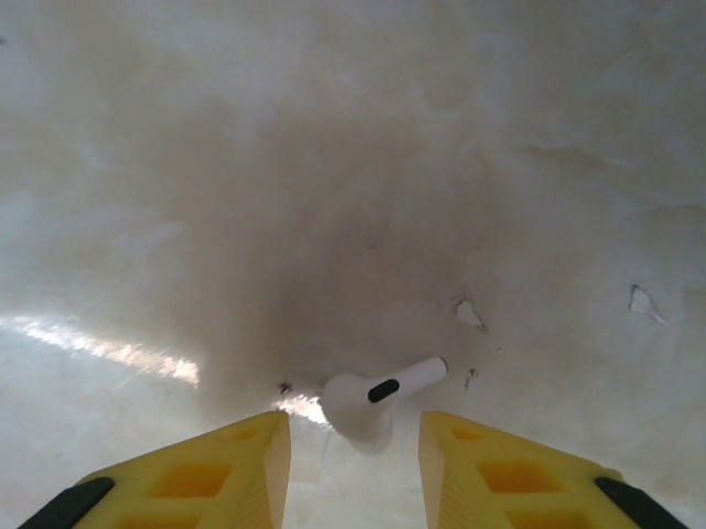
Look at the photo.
From the camera's point of view, is the white earbud at x=375, y=397 more than 200 mm away? Return JSON.
Answer: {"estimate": false}
How far is the spot at x=589, y=443 away from the white earbud at x=375, y=397 in millimeters? Return JSON.
Answer: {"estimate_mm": 71}
camera to the spot at x=330, y=222 distance pls
Answer in millimeters. Return JSON.
Answer: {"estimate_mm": 104}
How far does the camera sit from the spot at x=46, y=20 in millimeters? Return JSON.
Answer: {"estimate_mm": 87}
Is the spot at x=397, y=50 further back in the scene than the spot at x=589, y=443? Return JSON.
Answer: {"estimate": false}
Compute the depth difference, the spot at x=631, y=305 minus the spot at x=14, y=401. Answer in millimeters. Return JSON.
Answer: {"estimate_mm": 20}
